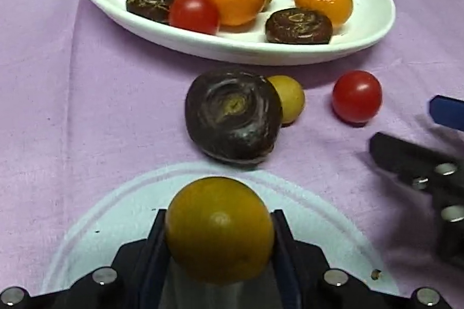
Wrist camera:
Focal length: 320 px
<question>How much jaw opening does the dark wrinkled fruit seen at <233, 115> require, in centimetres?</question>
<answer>4.4 centimetres</answer>
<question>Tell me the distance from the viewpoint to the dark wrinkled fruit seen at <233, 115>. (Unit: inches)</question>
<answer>Roughly 5.3 inches from the viewpoint.</answer>
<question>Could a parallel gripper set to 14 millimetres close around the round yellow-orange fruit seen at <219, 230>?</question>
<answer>No</answer>
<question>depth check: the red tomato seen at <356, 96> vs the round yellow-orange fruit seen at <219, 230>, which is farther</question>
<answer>I'd go with the red tomato.</answer>
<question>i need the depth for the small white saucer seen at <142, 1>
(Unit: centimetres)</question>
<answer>Depth: 18.1 centimetres.</answer>
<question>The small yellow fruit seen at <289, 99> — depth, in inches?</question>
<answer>Depth: 6.1 inches.</answer>
